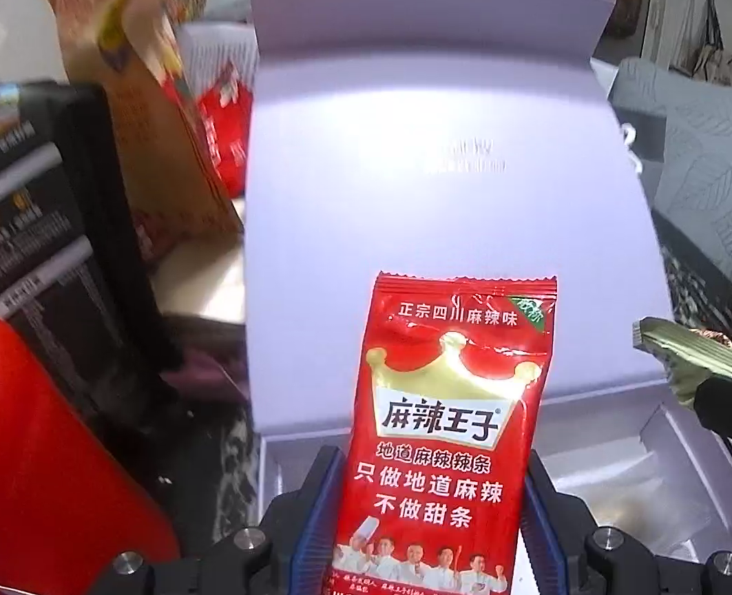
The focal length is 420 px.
> What's the depth of pixel (405, 204) in this frame? Reply in plain English.
The estimated depth of pixel (405, 204) from the camera is 20.0 centimetres.
> Can you tell how far pixel (104, 259) is from the camera? Reply in plain English.
The picture puts pixel (104, 259) at a depth of 18.3 centimetres.
> Which one's further back, pixel (434, 593) or pixel (472, 419)? Reply in plain English.
Looking at pixel (434, 593) and pixel (472, 419), the one further back is pixel (472, 419).
> Camera-wise, pixel (675, 343) or pixel (447, 564), which is closer? Reply in plain English.
Between pixel (447, 564) and pixel (675, 343), the nearer to the camera turns out to be pixel (447, 564).
> Tell me if pixel (272, 224) is nearer to the camera than 12 centimetres. Yes or no?
No.
> Tell me how far it is between pixel (272, 224) and pixel (675, 343). Reply in plain English.
The Euclidean distance from pixel (272, 224) to pixel (675, 343) measures 17.6 centimetres.
